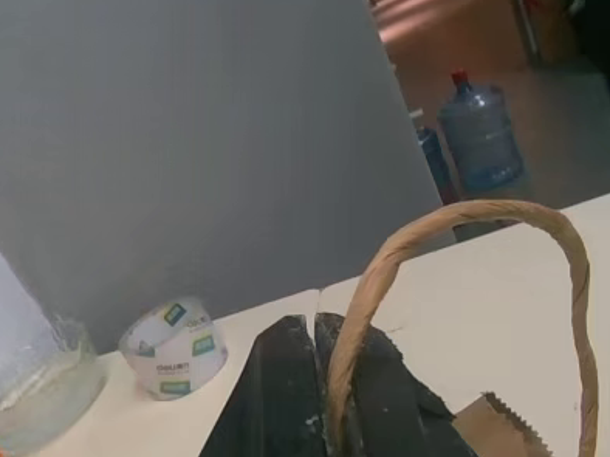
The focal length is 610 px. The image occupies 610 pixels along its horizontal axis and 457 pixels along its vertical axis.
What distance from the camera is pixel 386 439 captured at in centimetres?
6.2

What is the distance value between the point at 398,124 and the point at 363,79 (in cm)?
10.2

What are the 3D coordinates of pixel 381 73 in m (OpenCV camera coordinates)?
(0.113, -0.232, 0.946)

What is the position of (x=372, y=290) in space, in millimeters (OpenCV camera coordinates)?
(9, 8, 79)

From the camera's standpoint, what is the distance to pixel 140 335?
0.570 m

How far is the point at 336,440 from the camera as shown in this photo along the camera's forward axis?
0.211ft

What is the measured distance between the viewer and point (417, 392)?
7.0 centimetres

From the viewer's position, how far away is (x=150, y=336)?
1.846 feet

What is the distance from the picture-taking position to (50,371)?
61.3cm

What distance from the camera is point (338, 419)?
0.218ft

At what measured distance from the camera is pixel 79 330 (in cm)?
62.5

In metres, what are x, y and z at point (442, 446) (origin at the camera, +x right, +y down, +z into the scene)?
(0.015, 0.023, 0.064)

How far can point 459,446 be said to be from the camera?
0.065 metres
